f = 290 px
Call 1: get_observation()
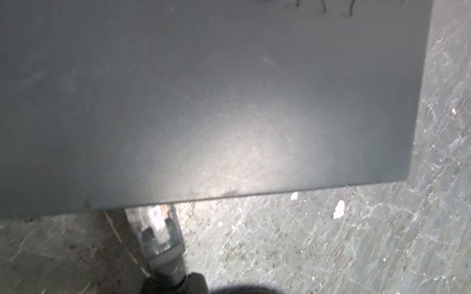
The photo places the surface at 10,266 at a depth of 70mm.
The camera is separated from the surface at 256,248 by 118mm.
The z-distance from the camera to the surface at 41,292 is 76mm.
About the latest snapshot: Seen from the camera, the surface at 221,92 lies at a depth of 75mm.
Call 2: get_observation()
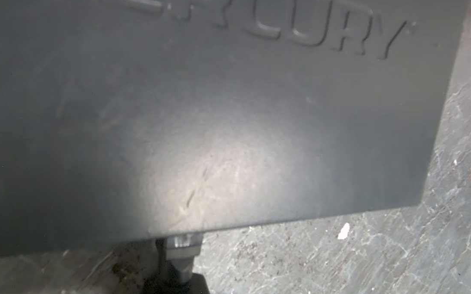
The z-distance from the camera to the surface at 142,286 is 93mm.
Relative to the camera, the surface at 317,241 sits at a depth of 137mm.
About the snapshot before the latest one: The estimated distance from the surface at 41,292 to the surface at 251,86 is 81mm.
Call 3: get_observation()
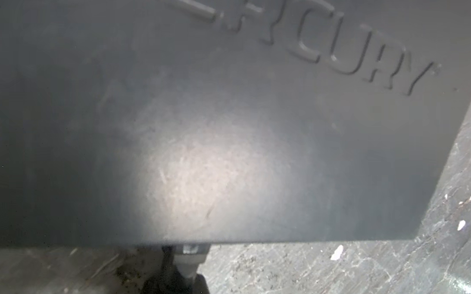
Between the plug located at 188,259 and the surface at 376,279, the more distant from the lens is the surface at 376,279.
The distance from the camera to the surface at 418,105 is 104mm.
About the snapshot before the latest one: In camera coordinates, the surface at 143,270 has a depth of 92mm.
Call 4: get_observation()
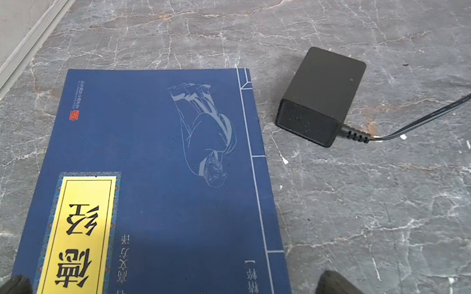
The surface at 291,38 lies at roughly 244mm from the camera.
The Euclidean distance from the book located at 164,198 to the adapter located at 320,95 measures 103mm.
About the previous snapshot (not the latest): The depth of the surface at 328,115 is 84mm.
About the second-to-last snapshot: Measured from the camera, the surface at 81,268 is 78mm away.
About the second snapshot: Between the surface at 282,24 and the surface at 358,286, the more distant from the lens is the surface at 358,286.
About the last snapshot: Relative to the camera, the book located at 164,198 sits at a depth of 152mm.
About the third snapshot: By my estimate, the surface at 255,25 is 64mm from the camera.
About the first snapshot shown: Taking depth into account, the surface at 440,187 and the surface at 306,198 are 93mm apart.
